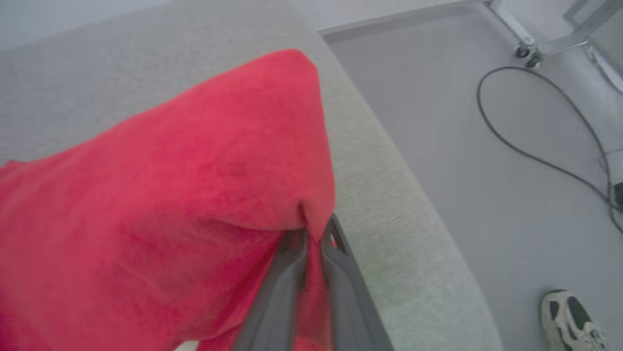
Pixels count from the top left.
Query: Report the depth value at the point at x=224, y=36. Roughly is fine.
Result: 26 centimeters
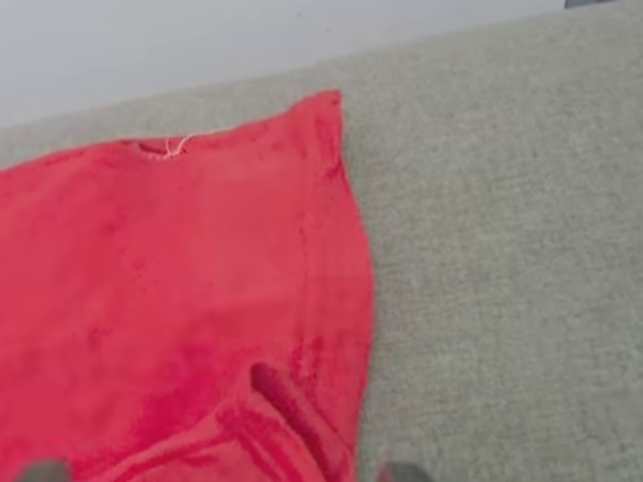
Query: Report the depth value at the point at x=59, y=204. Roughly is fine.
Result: 26 centimeters
